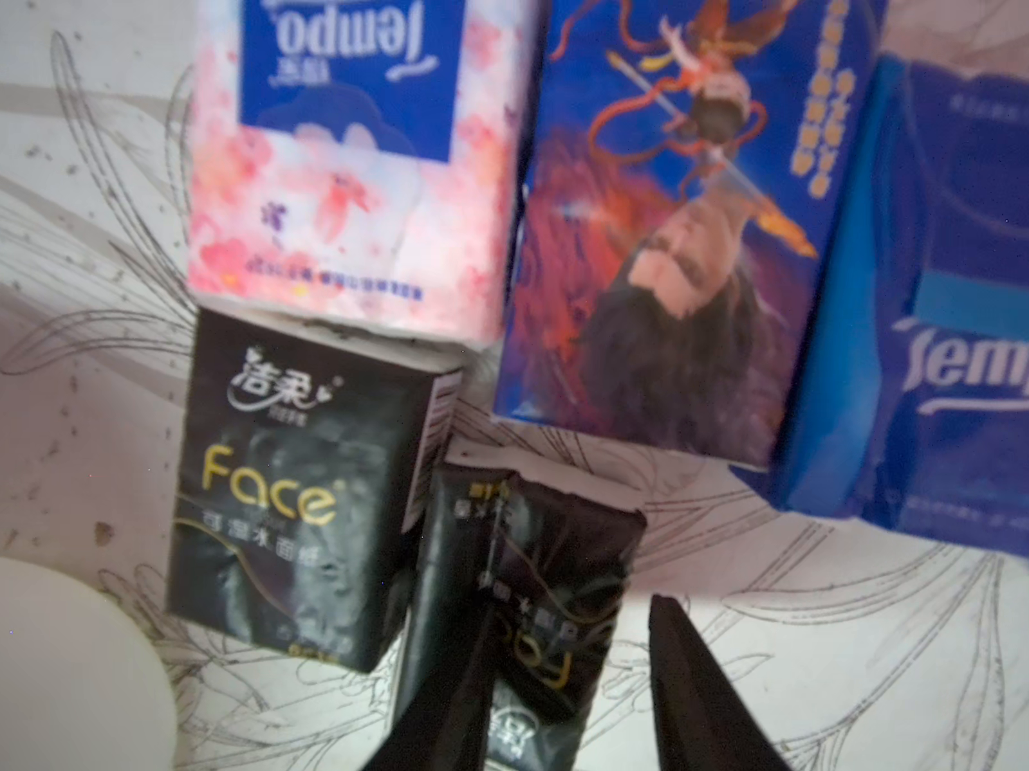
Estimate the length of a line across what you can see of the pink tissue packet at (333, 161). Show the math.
True size: about 5.1 cm
Opposite edges: (193, 151), (515, 174)
Apparent size = sqrt((515 - 193)^2 + (174 - 151)^2) = 323 px
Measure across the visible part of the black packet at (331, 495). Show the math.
True size: about 4.7 cm
Opposite edges: (180, 465), (422, 513)
Apparent size = sqrt((422 - 180)^2 + (513 - 465)^2) = 247 px
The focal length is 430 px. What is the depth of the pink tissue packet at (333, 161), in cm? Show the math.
Distance from the camera = focal length * true size / apparent size = 430 * 5.1 / 323 = 6.8 cm
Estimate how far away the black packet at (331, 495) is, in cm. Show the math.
Distance from the camera = focal length * true size / apparent size = 430 * 4.7 / 247 = 8.2 cm
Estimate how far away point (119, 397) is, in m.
0.104
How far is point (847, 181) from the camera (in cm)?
6.9
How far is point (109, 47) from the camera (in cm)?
9.2
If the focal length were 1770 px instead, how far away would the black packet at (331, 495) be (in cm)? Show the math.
Distance from the camera = focal length * true size / apparent size = 1770 * 4.7 / 247 = 33.7 cm
